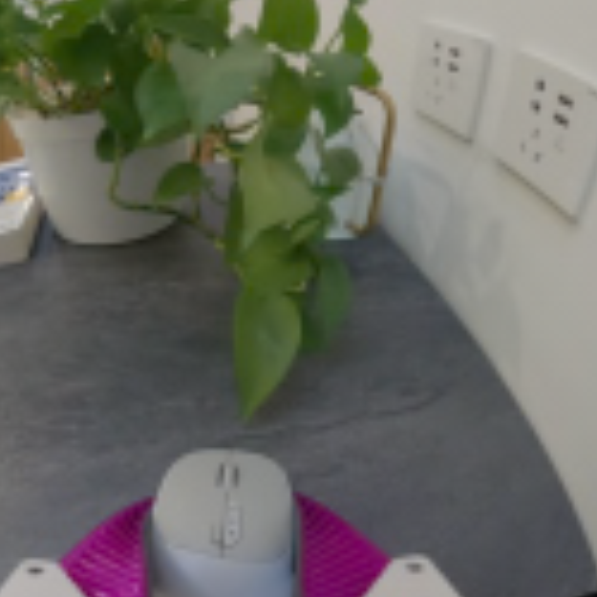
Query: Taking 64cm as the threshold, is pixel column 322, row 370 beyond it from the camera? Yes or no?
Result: no
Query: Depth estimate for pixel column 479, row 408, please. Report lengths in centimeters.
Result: approximately 25.9cm
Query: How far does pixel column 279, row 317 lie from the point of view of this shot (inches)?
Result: approximately 8.7in
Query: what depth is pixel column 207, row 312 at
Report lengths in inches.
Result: approximately 11.5in
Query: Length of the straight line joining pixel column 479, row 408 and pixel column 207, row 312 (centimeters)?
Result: approximately 20.2cm
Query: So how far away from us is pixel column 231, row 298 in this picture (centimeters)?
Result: approximately 30.7cm
